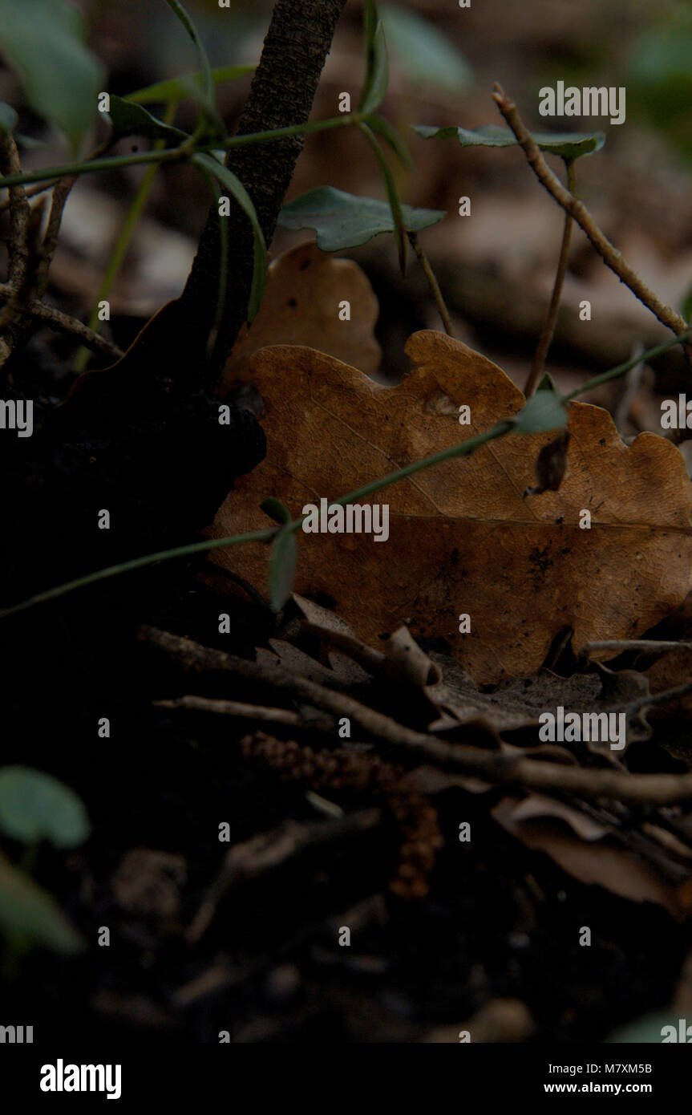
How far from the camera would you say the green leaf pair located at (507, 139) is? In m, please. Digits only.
0.267
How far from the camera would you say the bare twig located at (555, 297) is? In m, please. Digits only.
0.286
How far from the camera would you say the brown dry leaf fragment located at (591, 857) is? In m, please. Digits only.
0.208
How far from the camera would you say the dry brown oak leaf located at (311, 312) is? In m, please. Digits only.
0.316
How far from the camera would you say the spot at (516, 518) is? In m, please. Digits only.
0.264
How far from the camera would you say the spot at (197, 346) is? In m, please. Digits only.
0.265
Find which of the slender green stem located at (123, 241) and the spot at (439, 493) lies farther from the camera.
slender green stem located at (123, 241)
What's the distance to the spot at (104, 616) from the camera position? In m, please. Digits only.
0.225
